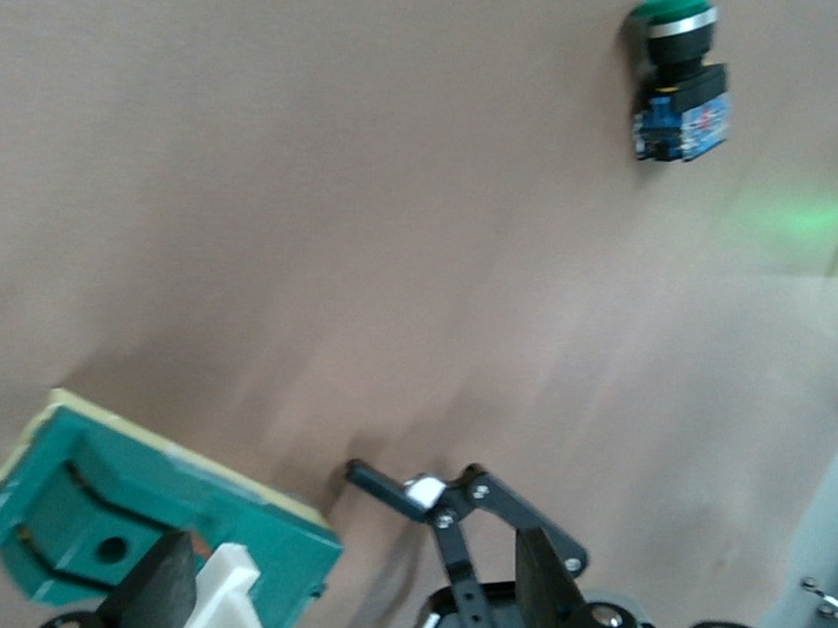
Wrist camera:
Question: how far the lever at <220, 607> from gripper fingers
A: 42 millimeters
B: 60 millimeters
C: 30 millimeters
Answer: A

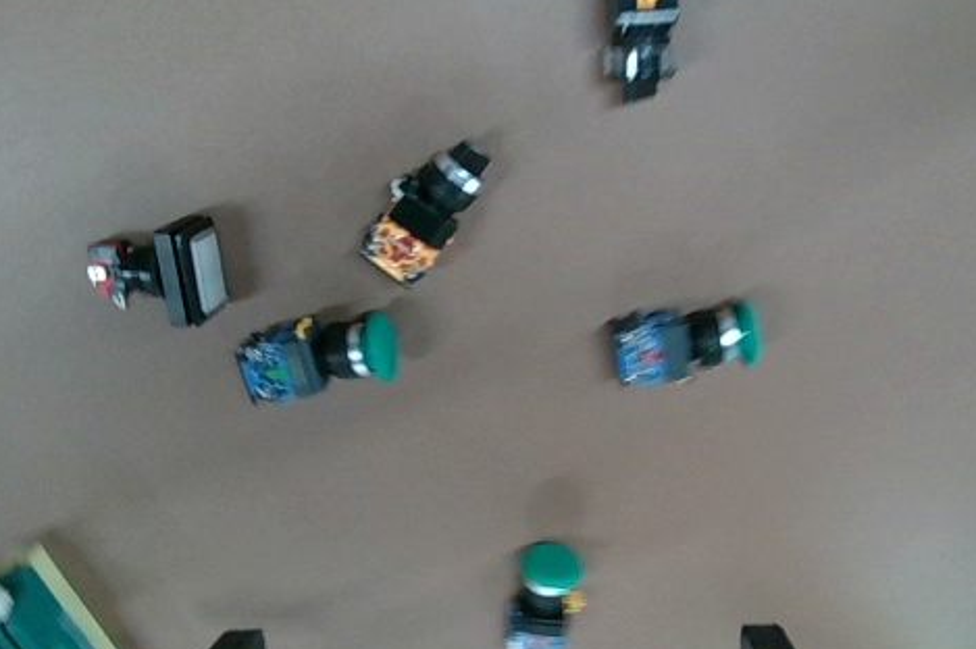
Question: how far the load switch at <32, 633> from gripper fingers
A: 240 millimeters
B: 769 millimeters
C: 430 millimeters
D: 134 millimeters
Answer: C

